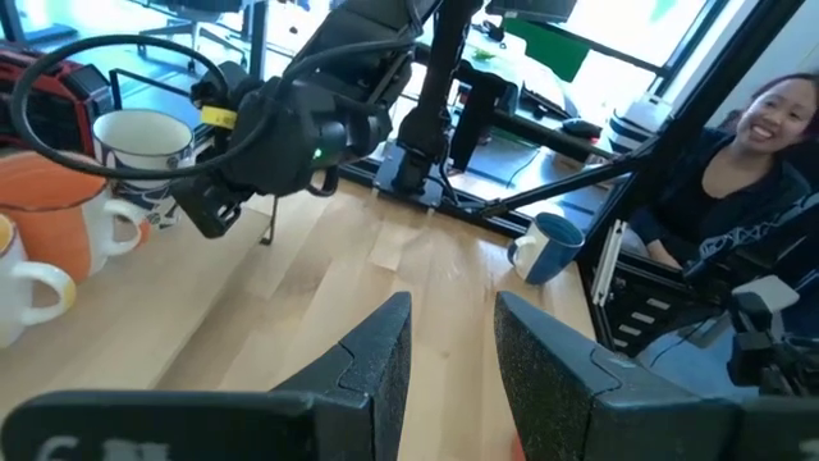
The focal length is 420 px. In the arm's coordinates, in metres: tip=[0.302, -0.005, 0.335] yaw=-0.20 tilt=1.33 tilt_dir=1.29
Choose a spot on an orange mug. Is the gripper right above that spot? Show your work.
Orange mug: at (64, 210)
Where the gripper would land: below the picture
Error right in the picture: about -0.250 m
Error up in the picture: about 0.204 m
Picture right, in the arm's axes = (cos(yaw), sin(yaw)) = (cos(-0.20), sin(-0.20)) = (0.980, -0.199)
Picture up, in the arm's axes = (-sin(yaw), cos(yaw)) = (0.199, 0.980)
Move = error right * picture right + error up * picture up = -0.250 * (0.980, -0.199) + 0.204 * (0.199, 0.980) = (-0.204, 0.250) m
Target = tip + move = (0.302, -0.005) + (-0.204, 0.250) = (0.098, 0.245) m
Distance to move = sqrt((-0.204)^2 + 0.250^2) = 0.323 m
Lined up (within 0.02 m)? 0.323 >= 0.02, so no
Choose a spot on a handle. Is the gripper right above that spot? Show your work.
Handle: at (35, 270)
Where the gripper would land: below the picture
Error right in the picture: about -0.239 m
Error up in the picture: about 0.155 m
Picture right, in the arm's axes = (cos(yaw), sin(yaw)) = (cos(-0.20), sin(-0.20)) = (0.980, -0.199)
Picture up, in the arm's axes = (-sin(yaw), cos(yaw)) = (0.199, 0.980)
Move = error right * picture right + error up * picture up = -0.239 * (0.980, -0.199) + 0.155 * (0.199, 0.980) = (-0.203, 0.199) m
Target = tip + move = (0.302, -0.005) + (-0.203, 0.199) = (0.099, 0.194) m
Distance to move = sqrt((-0.203)^2 + 0.199^2) = 0.284 m
Lined up (within 0.02 m)? 0.284 >= 0.02, so no
